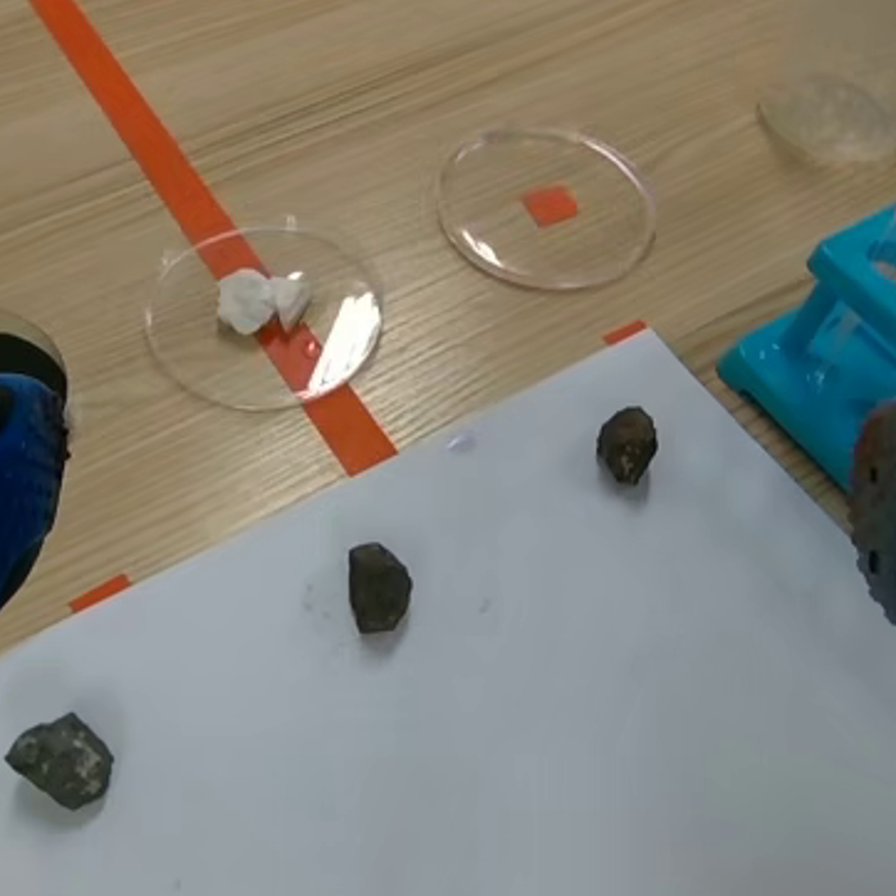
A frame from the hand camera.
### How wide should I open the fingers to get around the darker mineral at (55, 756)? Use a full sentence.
The estimated width of the darker mineral at (55, 756) is 28 millimetres.

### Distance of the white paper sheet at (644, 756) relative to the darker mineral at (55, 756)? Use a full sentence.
The real-world distance between the darker mineral at (55, 756) and the white paper sheet at (644, 756) is approximately 167 millimetres.

